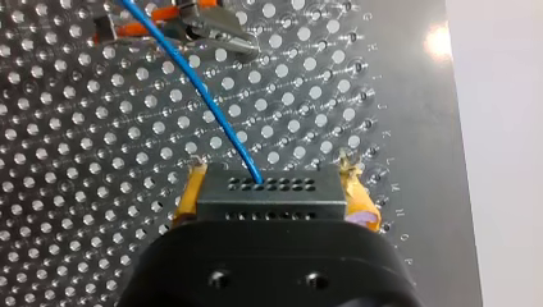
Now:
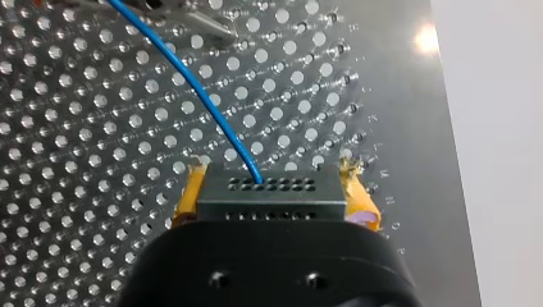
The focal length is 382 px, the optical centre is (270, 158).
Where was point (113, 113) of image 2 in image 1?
[138, 119]
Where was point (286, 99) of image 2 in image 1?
[303, 112]
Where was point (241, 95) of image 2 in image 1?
[260, 107]
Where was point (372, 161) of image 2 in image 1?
[383, 175]
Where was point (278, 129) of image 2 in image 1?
[295, 141]
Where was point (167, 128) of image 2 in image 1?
[188, 135]
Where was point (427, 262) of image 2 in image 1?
[432, 273]
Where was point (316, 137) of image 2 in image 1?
[331, 149]
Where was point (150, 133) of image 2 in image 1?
[172, 140]
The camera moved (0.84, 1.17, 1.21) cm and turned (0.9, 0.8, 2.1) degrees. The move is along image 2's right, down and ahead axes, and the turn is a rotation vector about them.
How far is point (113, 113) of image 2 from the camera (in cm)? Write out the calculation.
Match in image 1: (138, 119)
Lens distortion: small
Corrected for the turn = (138, 119) rotated by (-0.9, -0.8, -2.1) degrees = (131, 130)
Disparity in x = 131 − 113 = 18 px
Pixels from centre = 131 − 270 = -139 px
Depth = (focal length × move right − pixels from centre × move ahead) / disparity = (382 × 0.84 − (-139) × 1.21) / 18 = (320.88 − (-168.19)) / 18 = 489.07 / 18 = 27.2 cm
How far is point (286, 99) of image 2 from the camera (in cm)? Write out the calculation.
Match in image 1: (303, 112)
Lens distortion: small
Corrected for the turn = (303, 112) rotated by (-0.9, -0.8, -2.1) degrees = (296, 117)
Disparity in y = 117 − 99 = 18 px
Pixels from centre = 117 − 158 = -41 px
Depth = (focal length × move down − pixels from centre × move ahead) / disparity = (382 × 1.17 − (-41) × 1.21) / 18 = (446.94 − (-49.61)) / 18 = 496.55 / 18 = 27.6 cm
